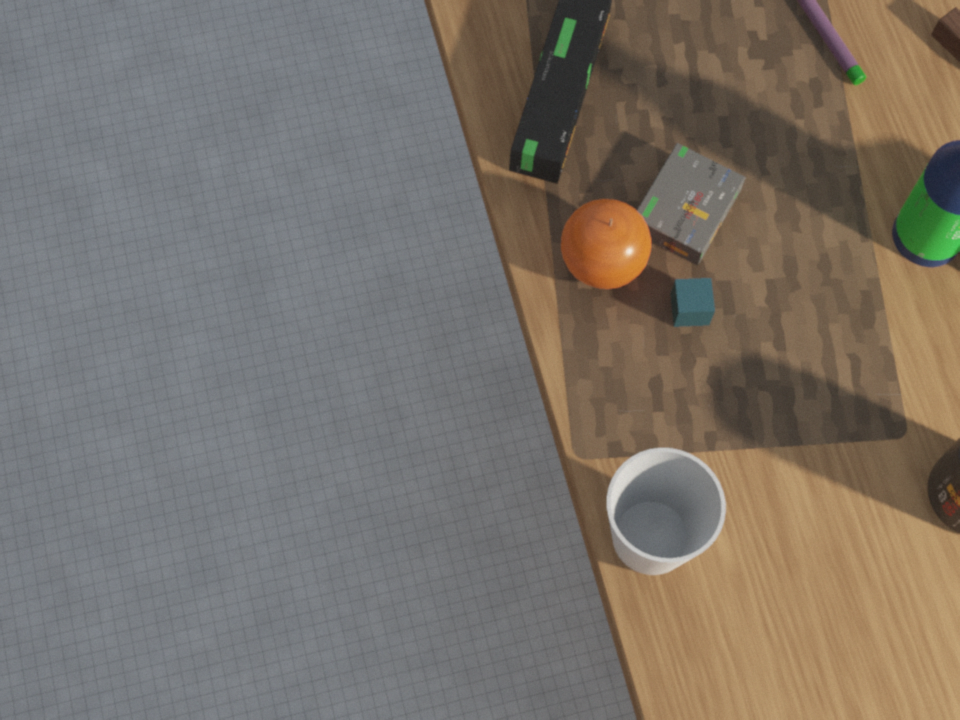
Q1. Based on this photo, what's the distance between the surface at (701,335) and the cup near (663,509)? I need it in feet.
A1. About 0.5 feet.

Q2. How much is the distance from the box near (559,89) to the block near (692,302)? I need it in feet.
A2. About 0.8 feet.

Q3. How far does the camera sit from the block near (692,302)? I need it in feet.
A3. About 4.4 feet.

Q4. How far would I have to move to get from the surface at (606,256) to the surface at (661,470) in a straight line? I need it in feet.
A4. About 0.6 feet.

Q5. How far from the camera would you say the box near (559,89) is? I need it in feet.
A5. About 4.6 feet.

